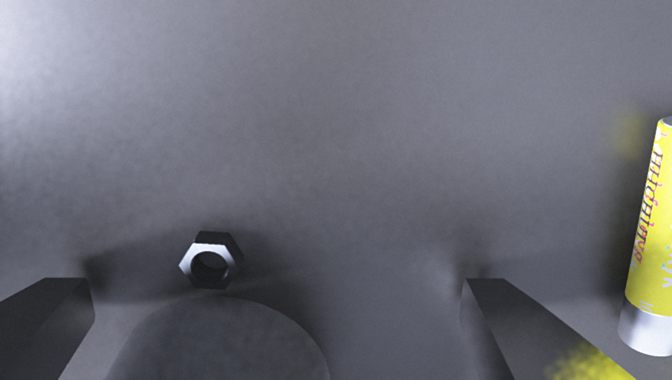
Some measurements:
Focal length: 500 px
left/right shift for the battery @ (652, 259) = 0.067 m to the right
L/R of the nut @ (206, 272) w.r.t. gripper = left
